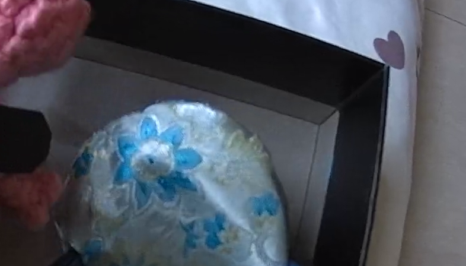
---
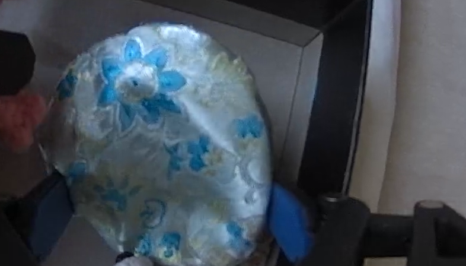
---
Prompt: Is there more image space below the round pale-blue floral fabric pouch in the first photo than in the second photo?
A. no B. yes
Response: A

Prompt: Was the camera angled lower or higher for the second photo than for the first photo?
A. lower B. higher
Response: A

